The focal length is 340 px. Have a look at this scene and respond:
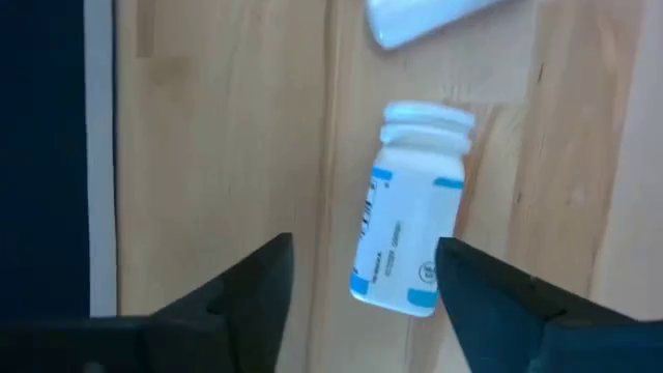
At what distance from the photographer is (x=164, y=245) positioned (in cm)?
20.7

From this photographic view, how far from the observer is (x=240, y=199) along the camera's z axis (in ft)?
0.637

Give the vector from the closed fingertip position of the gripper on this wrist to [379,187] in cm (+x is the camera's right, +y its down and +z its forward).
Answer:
(0.9, -2.0, 2.9)

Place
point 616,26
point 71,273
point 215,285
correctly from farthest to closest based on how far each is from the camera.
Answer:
point 71,273 > point 616,26 > point 215,285

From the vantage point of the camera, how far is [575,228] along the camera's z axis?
163mm

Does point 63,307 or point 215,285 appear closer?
point 215,285

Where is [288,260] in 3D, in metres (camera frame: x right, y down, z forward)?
(-0.013, 0.020, 0.096)

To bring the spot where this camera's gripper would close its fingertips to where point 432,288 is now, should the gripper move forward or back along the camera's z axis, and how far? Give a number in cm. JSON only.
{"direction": "forward", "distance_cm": 2.9}

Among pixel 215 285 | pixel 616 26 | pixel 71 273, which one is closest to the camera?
pixel 215 285

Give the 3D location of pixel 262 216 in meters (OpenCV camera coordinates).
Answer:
(-0.041, 0.015, 0.193)

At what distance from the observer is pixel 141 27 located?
0.635 ft

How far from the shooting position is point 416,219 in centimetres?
13.7

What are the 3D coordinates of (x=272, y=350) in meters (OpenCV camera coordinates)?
(-0.015, 0.040, 0.083)

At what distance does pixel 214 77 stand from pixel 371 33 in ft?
0.294

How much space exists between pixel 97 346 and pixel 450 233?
127 millimetres

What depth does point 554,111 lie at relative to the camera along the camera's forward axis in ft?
0.521

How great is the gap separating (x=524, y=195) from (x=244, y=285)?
14.9 centimetres

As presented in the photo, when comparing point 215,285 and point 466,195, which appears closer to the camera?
point 215,285

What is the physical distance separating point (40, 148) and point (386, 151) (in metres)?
0.183

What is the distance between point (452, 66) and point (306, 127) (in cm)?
8.0

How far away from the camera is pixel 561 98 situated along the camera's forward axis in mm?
157

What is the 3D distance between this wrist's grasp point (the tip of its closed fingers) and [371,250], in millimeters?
33

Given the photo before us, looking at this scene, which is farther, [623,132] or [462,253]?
[623,132]

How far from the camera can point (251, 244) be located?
0.643ft

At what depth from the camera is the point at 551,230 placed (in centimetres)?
16.5

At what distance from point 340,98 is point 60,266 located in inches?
7.45

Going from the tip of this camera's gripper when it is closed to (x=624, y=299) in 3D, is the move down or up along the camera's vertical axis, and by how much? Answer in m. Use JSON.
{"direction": "down", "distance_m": 0.035}
